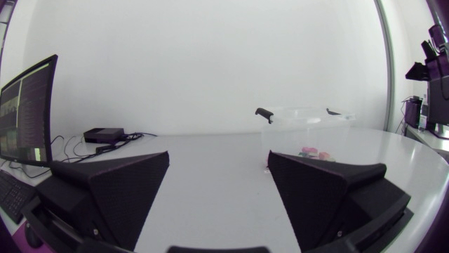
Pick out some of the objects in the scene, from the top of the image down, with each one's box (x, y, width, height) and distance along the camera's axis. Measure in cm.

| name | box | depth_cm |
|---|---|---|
| clear plastic box | [256, 107, 100, 57] | 32.7 |
| small black box | [83, 128, 41, 15] | 65.3 |
| pink object | [319, 152, 11, 8] | 35.1 |

